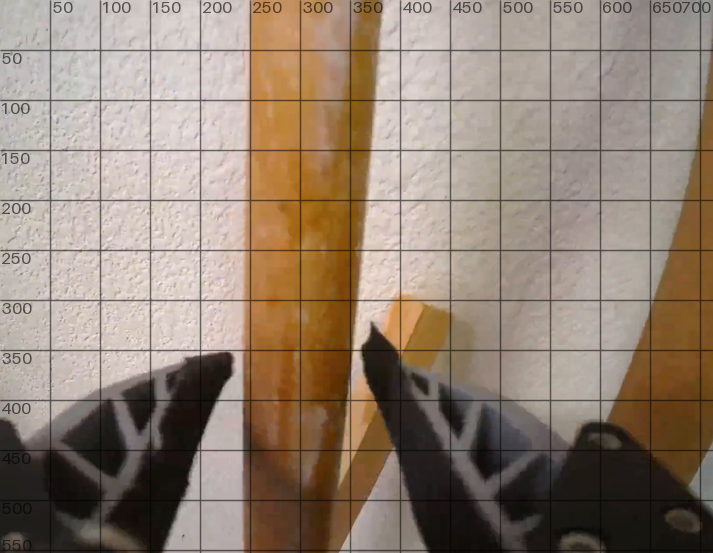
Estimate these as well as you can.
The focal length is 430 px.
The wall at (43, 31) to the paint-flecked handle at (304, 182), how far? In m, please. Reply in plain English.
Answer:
About 0.153 m apart.
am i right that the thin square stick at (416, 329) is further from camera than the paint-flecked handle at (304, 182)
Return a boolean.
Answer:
True
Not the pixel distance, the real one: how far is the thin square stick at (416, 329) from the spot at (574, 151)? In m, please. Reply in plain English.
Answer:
That's roughly 0.092 m.
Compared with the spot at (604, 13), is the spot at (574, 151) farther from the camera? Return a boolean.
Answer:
True
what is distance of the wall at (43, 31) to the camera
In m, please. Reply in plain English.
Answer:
0.138 m, roughly.
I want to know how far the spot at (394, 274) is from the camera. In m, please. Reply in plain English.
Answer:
Depth: 0.193 m.
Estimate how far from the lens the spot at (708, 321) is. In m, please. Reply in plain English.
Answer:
Maybe 0.101 m.
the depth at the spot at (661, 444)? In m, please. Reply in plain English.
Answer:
Its depth is about 0.112 m.
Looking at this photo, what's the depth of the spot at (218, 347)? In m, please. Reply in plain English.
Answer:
Depth: 0.219 m.
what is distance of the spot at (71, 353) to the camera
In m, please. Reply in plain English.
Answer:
About 0.228 m from the camera.
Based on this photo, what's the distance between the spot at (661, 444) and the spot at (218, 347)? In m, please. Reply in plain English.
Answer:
The distance is about 0.188 m.
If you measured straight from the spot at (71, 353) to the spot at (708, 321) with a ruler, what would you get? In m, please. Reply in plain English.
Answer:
approx 0.286 m
